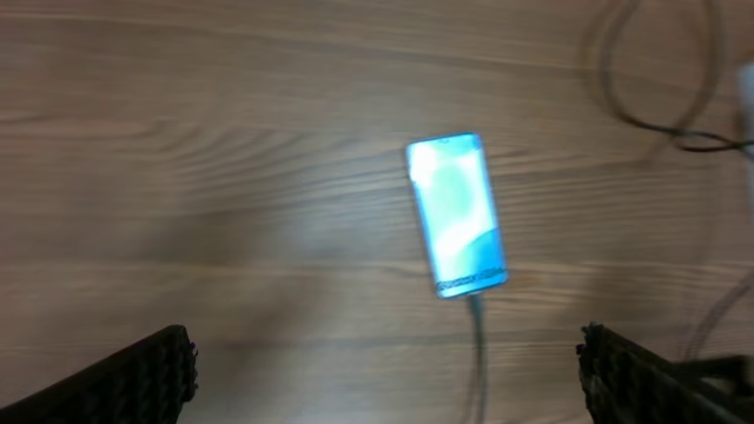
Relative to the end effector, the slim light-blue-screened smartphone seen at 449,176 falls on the right.
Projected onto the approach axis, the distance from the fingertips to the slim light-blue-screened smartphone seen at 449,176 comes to 11.3in.
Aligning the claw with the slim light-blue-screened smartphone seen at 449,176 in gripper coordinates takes 2.8in right and 2.5in down.
